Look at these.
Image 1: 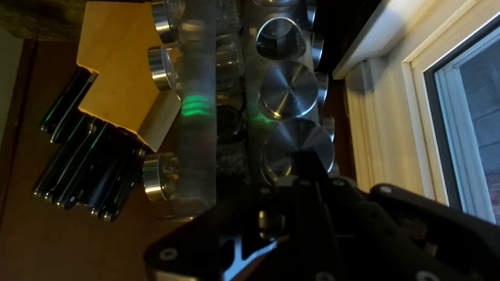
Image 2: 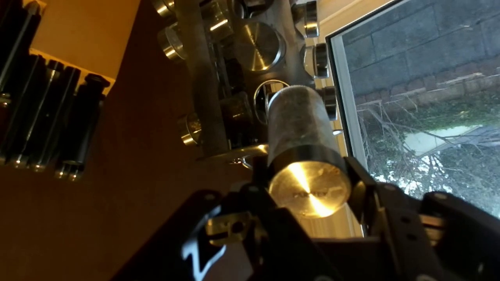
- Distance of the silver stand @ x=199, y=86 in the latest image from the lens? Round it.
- 31 cm
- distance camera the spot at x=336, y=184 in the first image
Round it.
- 13 cm
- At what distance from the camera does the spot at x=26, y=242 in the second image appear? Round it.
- 38 cm
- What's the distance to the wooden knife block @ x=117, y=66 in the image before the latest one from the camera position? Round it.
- 41 cm
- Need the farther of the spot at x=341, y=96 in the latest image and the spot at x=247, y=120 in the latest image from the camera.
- the spot at x=341, y=96 in the latest image
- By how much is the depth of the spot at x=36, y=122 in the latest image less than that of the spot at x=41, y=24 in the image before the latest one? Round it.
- 19 cm
